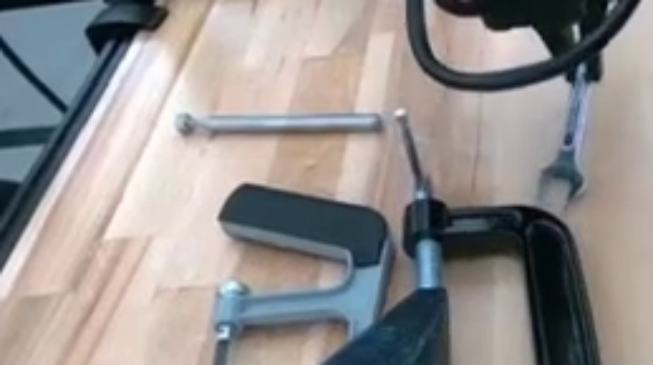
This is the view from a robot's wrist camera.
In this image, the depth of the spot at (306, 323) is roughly 15.5 inches.
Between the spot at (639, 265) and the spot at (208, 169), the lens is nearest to the spot at (639, 265).
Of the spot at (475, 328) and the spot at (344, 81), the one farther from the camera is the spot at (344, 81).
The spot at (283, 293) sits 16.3 inches from the camera.
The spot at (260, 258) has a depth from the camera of 17.2 inches.
